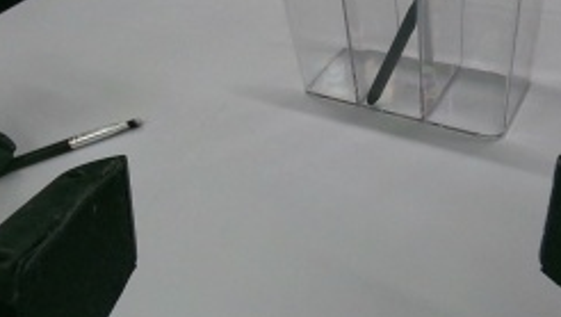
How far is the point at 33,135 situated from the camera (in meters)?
0.354

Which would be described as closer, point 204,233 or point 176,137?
point 204,233

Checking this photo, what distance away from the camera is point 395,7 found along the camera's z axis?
0.768 ft

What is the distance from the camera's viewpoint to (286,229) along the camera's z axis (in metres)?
0.245

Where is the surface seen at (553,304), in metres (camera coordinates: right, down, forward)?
(0.105, 0.056, 0.189)

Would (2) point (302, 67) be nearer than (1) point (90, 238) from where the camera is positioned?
No

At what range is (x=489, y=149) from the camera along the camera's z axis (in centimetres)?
25.3

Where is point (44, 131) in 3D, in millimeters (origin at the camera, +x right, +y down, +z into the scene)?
(-168, -20, 356)

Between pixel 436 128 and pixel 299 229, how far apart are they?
9.7 centimetres

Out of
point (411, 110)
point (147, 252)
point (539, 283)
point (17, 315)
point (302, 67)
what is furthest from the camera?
point (302, 67)

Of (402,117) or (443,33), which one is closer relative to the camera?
(443,33)

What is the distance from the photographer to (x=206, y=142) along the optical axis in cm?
30.7

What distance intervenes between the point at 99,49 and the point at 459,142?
31.9 centimetres

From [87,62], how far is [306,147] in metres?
0.236

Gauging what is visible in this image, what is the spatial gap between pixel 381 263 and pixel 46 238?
0.174m

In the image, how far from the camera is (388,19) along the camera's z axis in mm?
241

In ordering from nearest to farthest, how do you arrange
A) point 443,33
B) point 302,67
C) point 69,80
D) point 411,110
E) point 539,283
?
1. point 539,283
2. point 443,33
3. point 411,110
4. point 302,67
5. point 69,80

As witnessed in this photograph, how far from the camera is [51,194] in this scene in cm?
7.8

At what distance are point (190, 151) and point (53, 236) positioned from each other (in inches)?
9.37

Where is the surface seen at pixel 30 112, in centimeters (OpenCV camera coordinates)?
(-19.0, -3.5, 37.9)

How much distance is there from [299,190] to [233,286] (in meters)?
0.062

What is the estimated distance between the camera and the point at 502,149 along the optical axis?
9.89 inches

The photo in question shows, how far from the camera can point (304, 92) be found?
1.062ft
